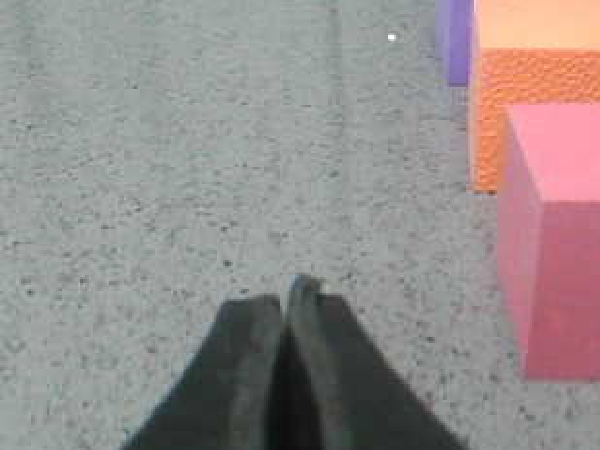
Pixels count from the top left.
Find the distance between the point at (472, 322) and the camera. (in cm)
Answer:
Close to 30.0 cm.
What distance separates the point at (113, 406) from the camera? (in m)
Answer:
Around 0.275 m.
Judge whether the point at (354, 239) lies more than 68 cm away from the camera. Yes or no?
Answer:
no
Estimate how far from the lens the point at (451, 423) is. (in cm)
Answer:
That's 26.5 cm.
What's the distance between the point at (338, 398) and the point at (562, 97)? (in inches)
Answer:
Looks like 10.6 in.
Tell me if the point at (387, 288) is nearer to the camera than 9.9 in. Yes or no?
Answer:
no
